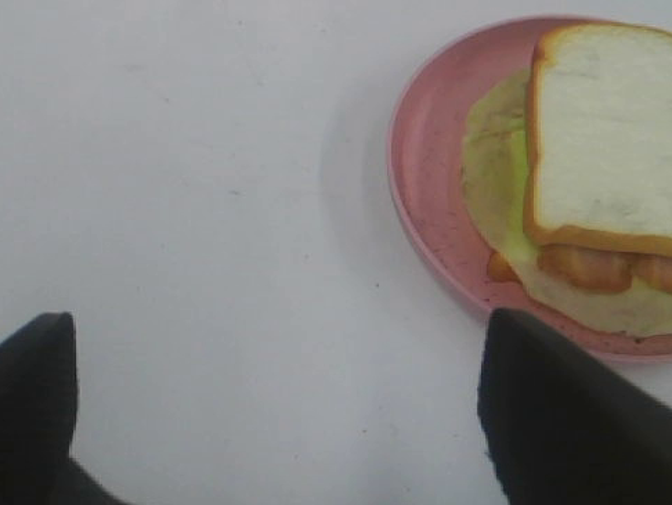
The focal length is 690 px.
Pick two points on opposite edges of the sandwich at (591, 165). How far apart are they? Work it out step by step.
Physical size ≈ 16.6 cm
Edge pixels: (591, 24), (591, 327)
Size in pixels = 327 − 24 = 303 px
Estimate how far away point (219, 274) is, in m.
0.377
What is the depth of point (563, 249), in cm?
33.9
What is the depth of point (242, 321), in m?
0.363
